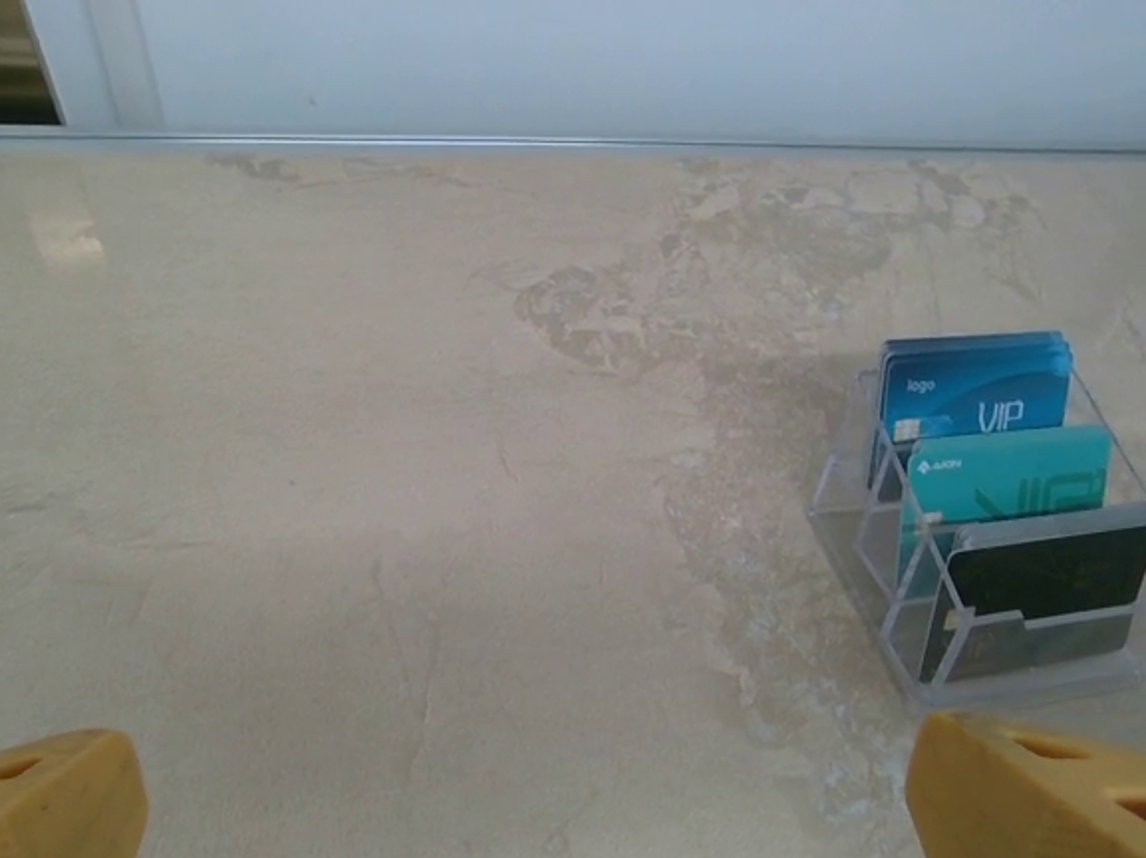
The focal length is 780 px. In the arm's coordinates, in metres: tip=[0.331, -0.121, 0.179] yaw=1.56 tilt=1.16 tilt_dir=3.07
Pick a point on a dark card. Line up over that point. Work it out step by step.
Dark card: at (1057, 576)
Spot straight below the gripper: below the picture
Gap right in the picture ≈ 0.214 m
Gap up in the picture ≈ 0.118 m
Picture right, in the arm's axes = (cos(yaw), sin(yaw)) = (cos(1.56), sin(1.56)) = (0.011, 1.000)
Picture up, in the arm's axes = (-sin(yaw), cos(yaw)) = (-1.000, 0.011)
Move = gap right * picture right + gap up * picture up = 0.214 * (0.011, 1.000) + 0.118 * (-1.000, 0.011) = (-0.116, 0.215) m
New position = tip + move = (0.331, -0.121) + (-0.116, 0.215) = (0.215, 0.094) m
Distance to move = sqrt((-0.116)^2 + 0.215^2) = 0.244 m
Lined up before moving (within 0.02 m)? 0.244 >= 0.02, so no
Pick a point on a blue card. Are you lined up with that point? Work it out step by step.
Blue card: at (976, 390)
Spot straight below the gripper: below the picture
Gap right in the picture ≈ 0.194 m
Gap up in the picture ≈ 0.187 m
Picture right, in the arm's axes = (cos(yaw), sin(yaw)) = (cos(1.56), sin(1.56)) = (0.011, 1.000)
Picture up, in the arm's axes = (-sin(yaw), cos(yaw)) = (-1.000, 0.011)
Move = gap right * picture right + gap up * picture up = 0.194 * (0.011, 1.000) + 0.187 * (-1.000, 0.011) = (-0.185, 0.196) m
New position = tip + move = (0.331, -0.121) + (-0.185, 0.196) = (0.146, 0.075) m
Distance to move = sqrt((-0.185)^2 + 0.196^2) = 0.270 m
Lined up (within 0.02 m)? 0.270 >= 0.02, so no
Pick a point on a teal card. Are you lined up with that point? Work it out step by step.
Teal card: at (1007, 473)
Spot straight below the gripper: below the picture
Gap right in the picture ≈ 0.201 m
Gap up in the picture ≈ 0.155 m
Picture right, in the arm's axes = (cos(yaw), sin(yaw)) = (cos(1.56), sin(1.56)) = (0.011, 1.000)
Picture up, in the arm's axes = (-sin(yaw), cos(yaw)) = (-1.000, 0.011)
Move = gap right * picture right + gap up * picture up = 0.201 * (0.011, 1.000) + 0.155 * (-1.000, 0.011) = (-0.153, 0.203) m
New position = tip + move = (0.331, -0.121) + (-0.153, 0.203) = (0.178, 0.082) m
Distance to move = sqrt((-0.153)^2 + 0.203^2) = 0.254 m
Lined up (within 0.02 m)? 0.254 >= 0.02, so no
